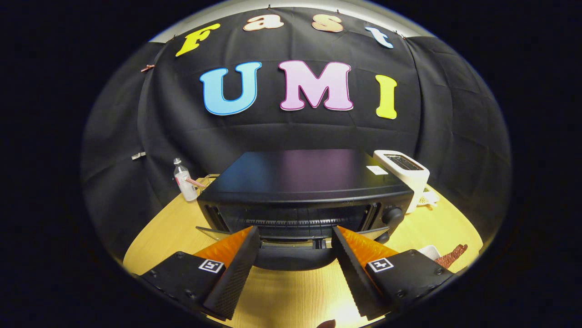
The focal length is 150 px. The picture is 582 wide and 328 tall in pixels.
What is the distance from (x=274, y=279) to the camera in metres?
0.211

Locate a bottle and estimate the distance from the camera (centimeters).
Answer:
(181, 182), 41.0 centimeters

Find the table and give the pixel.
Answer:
(291, 296)

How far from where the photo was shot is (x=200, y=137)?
24.47 inches

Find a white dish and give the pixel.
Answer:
[429, 251]

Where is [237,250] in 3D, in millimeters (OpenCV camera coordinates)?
(-44, 71, 92)

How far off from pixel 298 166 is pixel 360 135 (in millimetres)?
570

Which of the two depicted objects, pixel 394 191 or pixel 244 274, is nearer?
pixel 244 274

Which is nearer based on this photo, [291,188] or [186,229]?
[291,188]

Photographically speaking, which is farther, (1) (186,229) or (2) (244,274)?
(1) (186,229)

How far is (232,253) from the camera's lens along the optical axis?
0.283 feet

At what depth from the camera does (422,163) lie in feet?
2.482

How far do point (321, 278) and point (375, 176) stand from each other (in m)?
0.242

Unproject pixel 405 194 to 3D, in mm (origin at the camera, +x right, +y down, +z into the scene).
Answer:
(162, 41, 172)

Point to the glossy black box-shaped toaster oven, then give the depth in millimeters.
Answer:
(299, 191), 195 millimeters

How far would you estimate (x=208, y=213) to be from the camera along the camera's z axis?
0.191 m

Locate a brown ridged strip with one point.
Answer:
[451,256]

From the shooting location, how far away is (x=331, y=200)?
0.575ft

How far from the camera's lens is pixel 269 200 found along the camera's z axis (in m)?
0.179

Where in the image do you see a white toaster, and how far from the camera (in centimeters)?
(404, 173), 29.3 centimeters

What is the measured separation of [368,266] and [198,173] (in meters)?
0.864

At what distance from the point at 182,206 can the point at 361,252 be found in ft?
1.945

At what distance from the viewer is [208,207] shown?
7.44 inches
